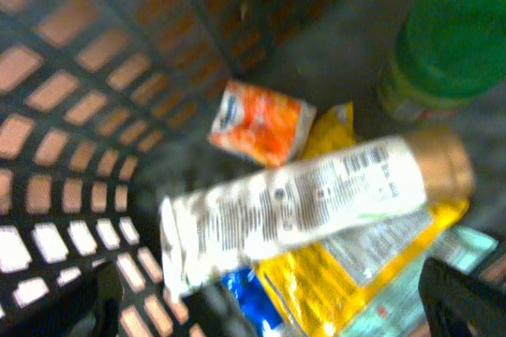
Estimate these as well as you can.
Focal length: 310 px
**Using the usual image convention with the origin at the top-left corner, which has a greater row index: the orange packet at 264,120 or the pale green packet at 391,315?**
the pale green packet

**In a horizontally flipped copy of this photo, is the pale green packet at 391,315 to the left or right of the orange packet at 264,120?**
left

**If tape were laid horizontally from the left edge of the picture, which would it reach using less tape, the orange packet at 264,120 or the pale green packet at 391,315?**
the orange packet

